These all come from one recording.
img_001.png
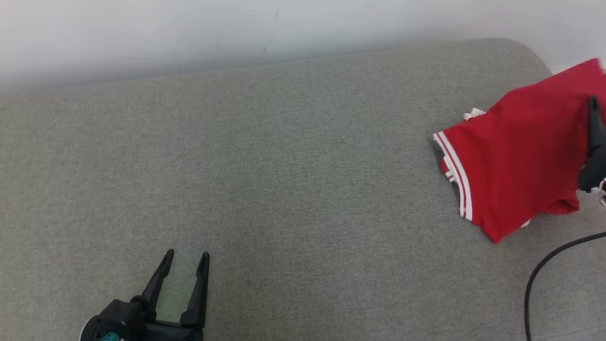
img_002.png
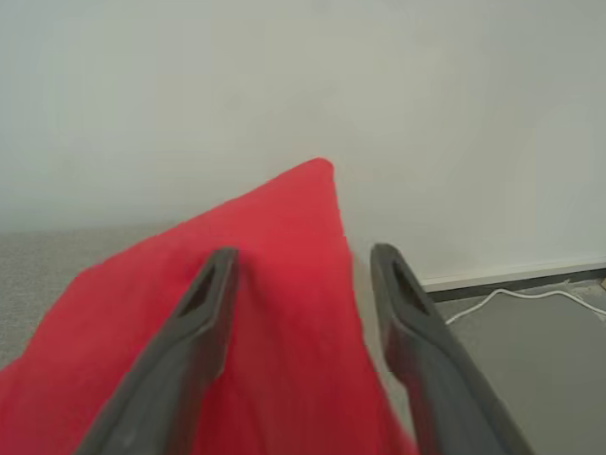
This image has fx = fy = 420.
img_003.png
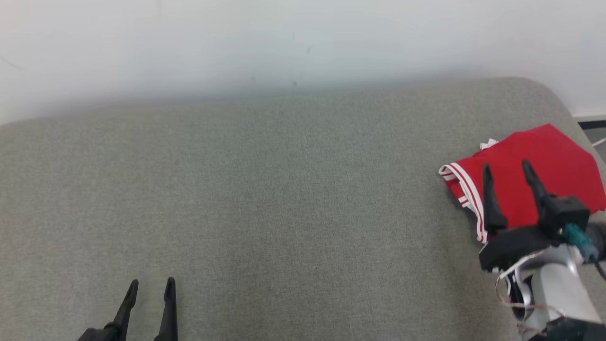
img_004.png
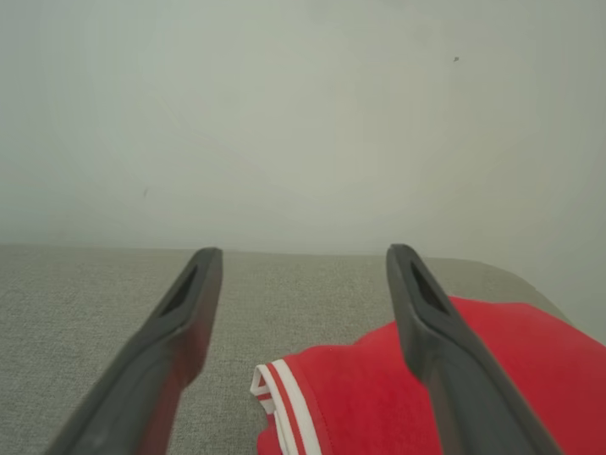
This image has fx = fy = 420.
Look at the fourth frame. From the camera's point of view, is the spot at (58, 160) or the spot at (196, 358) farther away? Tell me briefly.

The spot at (58, 160) is the farther one.

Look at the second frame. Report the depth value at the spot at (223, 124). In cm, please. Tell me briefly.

I'd estimate 46.0 centimetres.

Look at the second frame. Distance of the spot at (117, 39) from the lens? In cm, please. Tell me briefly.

Somewhere near 39.2 centimetres.

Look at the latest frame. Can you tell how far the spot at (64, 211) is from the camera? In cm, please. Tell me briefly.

52.9 centimetres or so.

